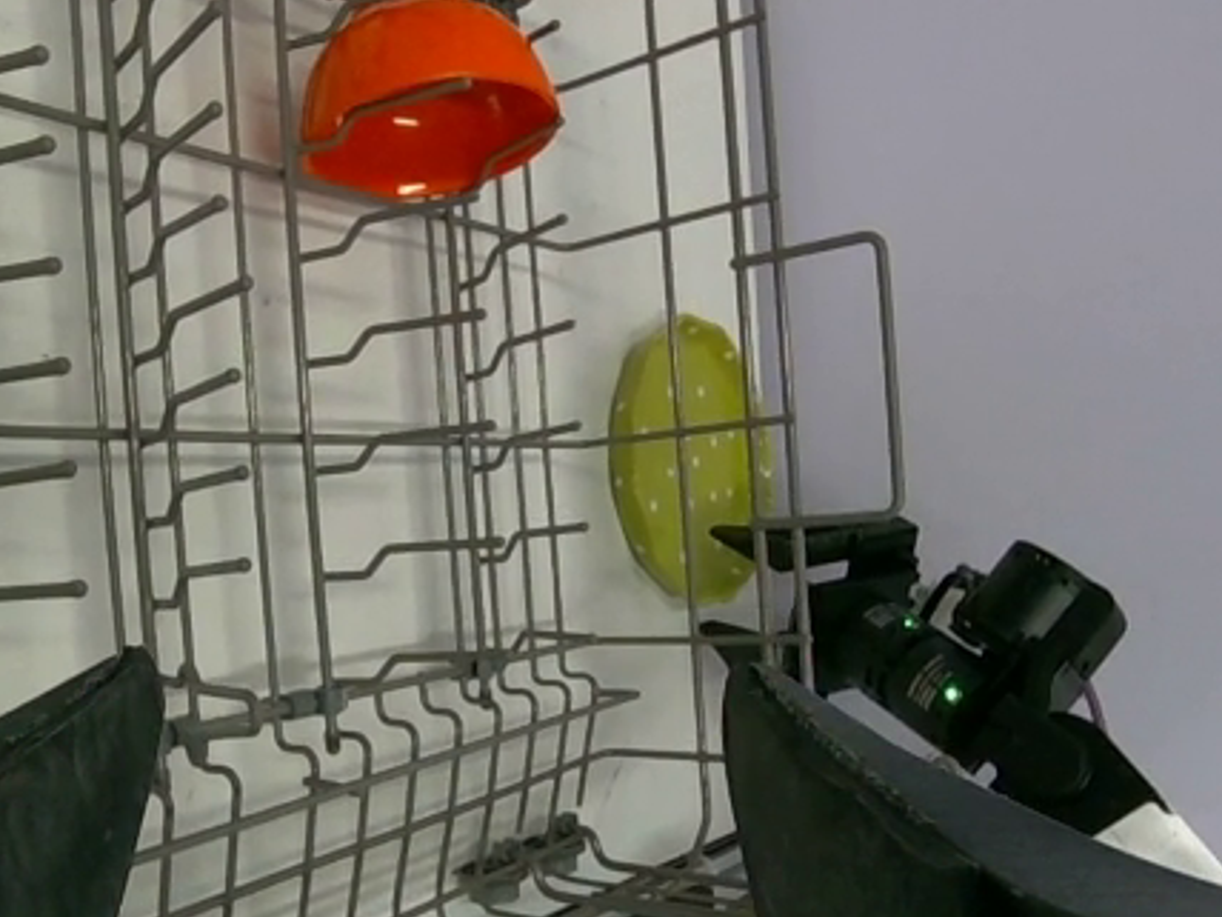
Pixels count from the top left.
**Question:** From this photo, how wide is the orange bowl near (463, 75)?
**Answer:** 101 mm

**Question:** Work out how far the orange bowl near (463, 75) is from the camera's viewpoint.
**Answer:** 429 mm

